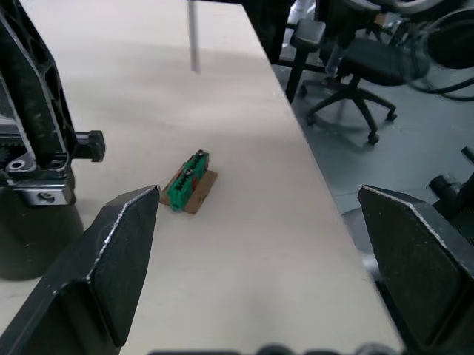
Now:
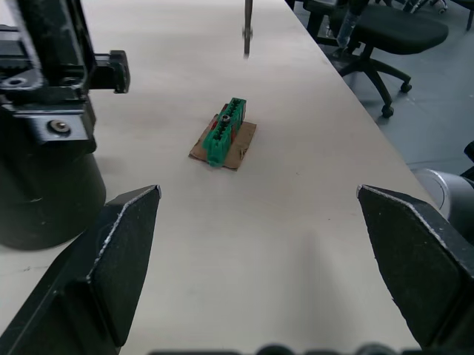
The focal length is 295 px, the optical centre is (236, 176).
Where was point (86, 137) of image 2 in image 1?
[65, 202]
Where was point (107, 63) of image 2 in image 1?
[86, 142]
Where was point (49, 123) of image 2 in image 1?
[39, 193]
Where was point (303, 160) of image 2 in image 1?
[251, 207]
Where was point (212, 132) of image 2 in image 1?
[175, 182]
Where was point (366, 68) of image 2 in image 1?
[353, 96]
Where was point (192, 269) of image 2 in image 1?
[147, 299]
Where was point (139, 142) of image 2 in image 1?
[116, 186]
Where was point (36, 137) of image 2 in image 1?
[29, 203]
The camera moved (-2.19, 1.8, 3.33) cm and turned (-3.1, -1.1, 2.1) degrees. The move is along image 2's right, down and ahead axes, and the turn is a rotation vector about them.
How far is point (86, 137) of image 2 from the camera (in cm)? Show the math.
Match in image 1: (65, 202)
Lens distortion: small
Without the rotation = (65, 202) rotated by (3.1, 1.1, -2.1) degrees = (74, 192)
Disparity in y = 192 - 137 = 55 px
Pixels from centre = 192 - 176 = 16 px
Depth = (focal length * move down - pixels from centre * move ahead) / disparity = (295 * 1.8 - 16 * 3.33) / 55 = (531 - 53.28) / 55 = 477.72 / 55 = 8.7 cm
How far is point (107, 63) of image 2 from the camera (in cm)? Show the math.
Match in image 1: (86, 142)
Lens distortion: small
Without the rotation = (86, 142) rotated by (3.1, 1.1, -2.1) degrees = (91, 132)
Disparity in y = 132 - 63 = 69 px
Pixels from centre = 132 - 176 = -44 px
Depth = (focal length * move down - pixels from centre * move ahead) / disparity = (295 * 1.8 - (-44) * 3.33) / 69 = (531 - (-146.52)) / 69 = 677.52 / 69 = 9.8 cm
